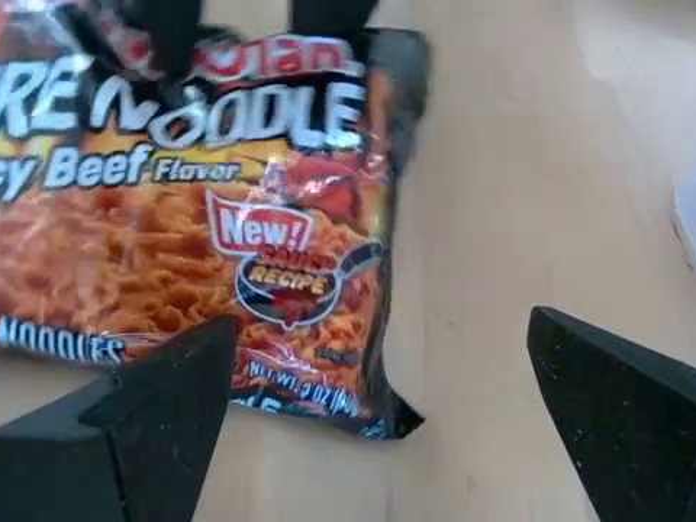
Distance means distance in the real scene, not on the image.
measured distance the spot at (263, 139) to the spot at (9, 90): 3 inches
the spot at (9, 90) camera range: 5 inches
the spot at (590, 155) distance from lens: 8 inches
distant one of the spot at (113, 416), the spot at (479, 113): The spot at (479, 113)
